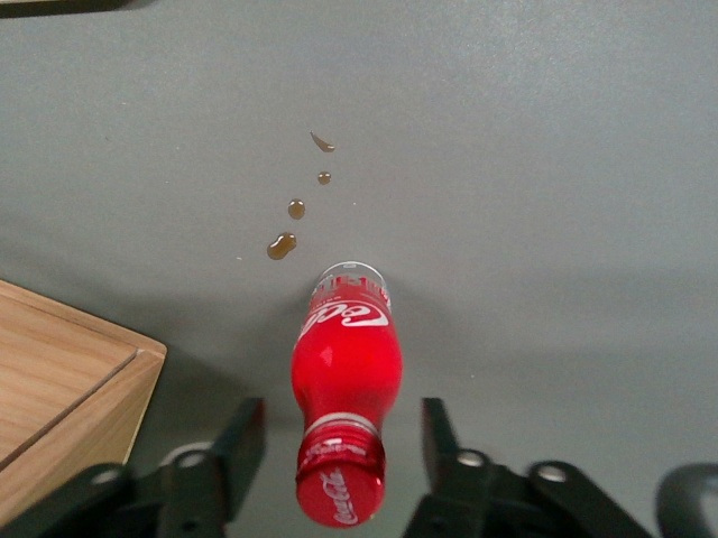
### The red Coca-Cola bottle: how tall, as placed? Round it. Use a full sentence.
As it sits, the red Coca-Cola bottle is 19 cm tall.

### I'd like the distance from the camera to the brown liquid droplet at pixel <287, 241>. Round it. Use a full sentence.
The distance from the camera to the brown liquid droplet at pixel <287, 241> is 30 cm.

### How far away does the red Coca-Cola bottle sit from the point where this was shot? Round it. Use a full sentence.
The depth at the red Coca-Cola bottle is 18 cm.

